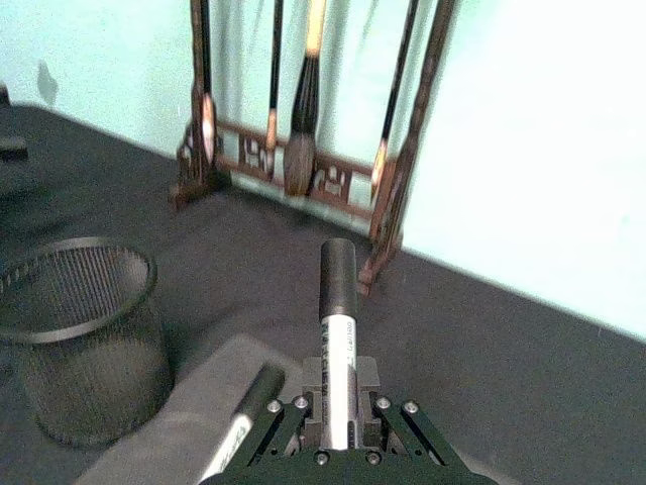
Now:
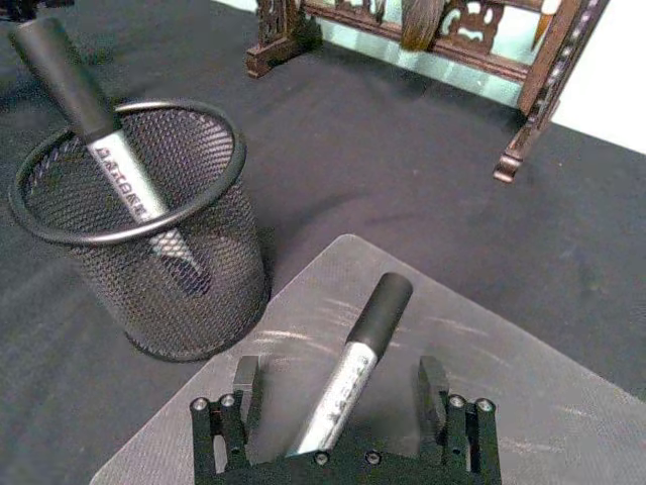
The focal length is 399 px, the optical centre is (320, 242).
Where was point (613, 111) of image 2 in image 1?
[436, 241]
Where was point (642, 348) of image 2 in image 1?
[448, 408]
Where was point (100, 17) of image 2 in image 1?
[38, 156]
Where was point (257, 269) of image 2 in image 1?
[163, 367]
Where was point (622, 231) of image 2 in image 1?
[441, 326]
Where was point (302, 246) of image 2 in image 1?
[202, 346]
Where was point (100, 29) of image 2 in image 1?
[37, 166]
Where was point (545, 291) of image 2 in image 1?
[385, 372]
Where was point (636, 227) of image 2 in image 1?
[451, 323]
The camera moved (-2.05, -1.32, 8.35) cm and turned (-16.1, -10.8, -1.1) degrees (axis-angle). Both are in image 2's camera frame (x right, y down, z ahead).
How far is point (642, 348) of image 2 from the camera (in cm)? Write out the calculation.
Match in image 1: (448, 408)
Lens distortion: small
With the camera's turn undone = (448, 408) rotated by (16.1, 10.8, 1.1) degrees = (522, 298)
Shift in x = 522 − 642 = -120 px
Pixels from centre = 522 − 320 = 202 px
Depth = (focal length × move right − pixels from centre × move ahead) ÷ shift = (399 × (-2.05) − 202 × 8.35) ÷ (-120) = (-817.95 − 1686.7) ÷ (-120) = -2504.65 ÷ (-120) = 20.9 cm
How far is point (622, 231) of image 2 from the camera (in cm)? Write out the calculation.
Match in image 1: (441, 326)
Lens distortion: small
With the camera's turn undone = (441, 326) rotated by (16.1, 10.8, 1.1) degrees = (525, 218)
Shift in x = 525 − 622 = -97 px
Pixels from centre = 525 − 320 = 205 px
Depth = (focal length × move right − pixels from centre × move ahead) ÷ shift = (399 × (-2.05) − 205 × 8.35) ÷ (-97) = (-817.95 − 1711.75) ÷ (-97) = -2529.7 ÷ (-97) = 26.1 cm
